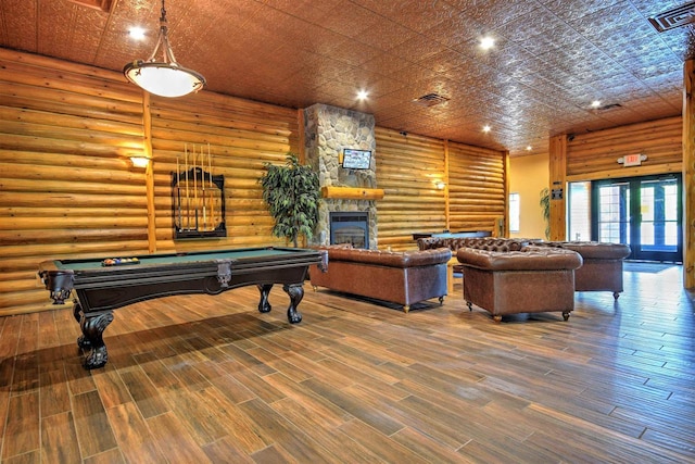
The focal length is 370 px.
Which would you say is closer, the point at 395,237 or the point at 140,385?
the point at 140,385

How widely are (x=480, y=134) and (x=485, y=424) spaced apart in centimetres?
934

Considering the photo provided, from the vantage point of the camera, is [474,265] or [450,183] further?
[450,183]

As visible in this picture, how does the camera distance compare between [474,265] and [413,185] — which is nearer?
[474,265]

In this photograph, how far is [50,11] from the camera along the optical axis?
159 inches

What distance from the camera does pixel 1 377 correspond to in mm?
2834

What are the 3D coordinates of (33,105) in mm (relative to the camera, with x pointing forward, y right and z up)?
(4996, -4250, 1703)

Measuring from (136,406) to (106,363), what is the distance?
102 centimetres

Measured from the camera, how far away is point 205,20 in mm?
4227

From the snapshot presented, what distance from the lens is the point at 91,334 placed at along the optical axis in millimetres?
2949

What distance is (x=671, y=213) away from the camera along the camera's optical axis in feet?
29.3

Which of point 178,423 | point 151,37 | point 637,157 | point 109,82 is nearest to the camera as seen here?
point 178,423

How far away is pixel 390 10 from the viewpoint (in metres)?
4.10

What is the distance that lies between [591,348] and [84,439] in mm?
3776

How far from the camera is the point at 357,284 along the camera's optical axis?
5250mm

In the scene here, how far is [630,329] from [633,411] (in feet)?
6.57

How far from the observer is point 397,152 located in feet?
31.4

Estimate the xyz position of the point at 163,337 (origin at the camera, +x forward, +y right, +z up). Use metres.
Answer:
(3.80, -1.89, -1.08)

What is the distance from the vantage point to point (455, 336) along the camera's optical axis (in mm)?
3641

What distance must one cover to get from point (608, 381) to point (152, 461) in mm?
2854

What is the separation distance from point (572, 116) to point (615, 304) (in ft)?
17.8

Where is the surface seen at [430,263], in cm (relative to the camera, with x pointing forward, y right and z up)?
(472, 106, -40)

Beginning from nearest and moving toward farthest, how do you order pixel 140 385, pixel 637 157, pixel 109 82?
pixel 140 385 → pixel 109 82 → pixel 637 157
